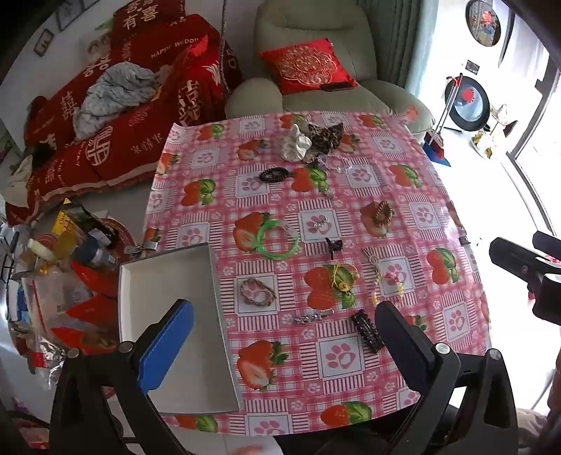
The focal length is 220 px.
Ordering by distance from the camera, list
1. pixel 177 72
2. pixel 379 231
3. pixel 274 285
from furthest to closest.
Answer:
pixel 177 72, pixel 379 231, pixel 274 285

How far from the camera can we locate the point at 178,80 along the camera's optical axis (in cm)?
77.4

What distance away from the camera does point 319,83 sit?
0.87 m

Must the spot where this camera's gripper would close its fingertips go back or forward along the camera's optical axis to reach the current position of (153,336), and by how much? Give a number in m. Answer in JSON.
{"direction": "back", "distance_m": 0.056}

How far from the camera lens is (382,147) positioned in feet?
1.70

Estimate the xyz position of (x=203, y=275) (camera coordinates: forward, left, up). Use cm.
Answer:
(37.1, 14.5, -6.5)

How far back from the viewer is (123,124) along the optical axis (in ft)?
2.90

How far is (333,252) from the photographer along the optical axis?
0.39 m

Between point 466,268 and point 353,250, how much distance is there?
28.5 centimetres

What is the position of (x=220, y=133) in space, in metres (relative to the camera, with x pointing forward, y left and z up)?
(0.573, 0.186, 0.317)

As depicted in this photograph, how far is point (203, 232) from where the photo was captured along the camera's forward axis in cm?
42.0

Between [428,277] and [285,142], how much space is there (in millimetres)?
445

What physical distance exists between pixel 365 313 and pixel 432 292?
0.501 feet

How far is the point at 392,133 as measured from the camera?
551 millimetres

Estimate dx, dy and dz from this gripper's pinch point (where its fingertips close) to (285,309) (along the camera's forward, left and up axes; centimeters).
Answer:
(21.4, -0.4, -8.2)

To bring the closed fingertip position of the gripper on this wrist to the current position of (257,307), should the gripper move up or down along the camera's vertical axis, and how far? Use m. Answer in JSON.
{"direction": "down", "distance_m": 0.080}

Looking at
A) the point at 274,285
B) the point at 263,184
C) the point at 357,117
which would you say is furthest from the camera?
the point at 357,117

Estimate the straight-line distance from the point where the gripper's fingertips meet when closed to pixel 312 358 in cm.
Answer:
24.0

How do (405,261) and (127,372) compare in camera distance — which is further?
(405,261)

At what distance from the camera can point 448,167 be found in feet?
4.10

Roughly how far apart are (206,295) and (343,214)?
30.4cm

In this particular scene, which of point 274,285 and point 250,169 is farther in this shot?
point 250,169

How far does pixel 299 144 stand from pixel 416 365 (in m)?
0.49

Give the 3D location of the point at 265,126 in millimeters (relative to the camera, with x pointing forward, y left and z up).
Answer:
(573, 52, 331)

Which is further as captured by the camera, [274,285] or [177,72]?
[177,72]

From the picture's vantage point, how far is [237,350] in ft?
1.04

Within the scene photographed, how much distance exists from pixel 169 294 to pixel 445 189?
69.5cm
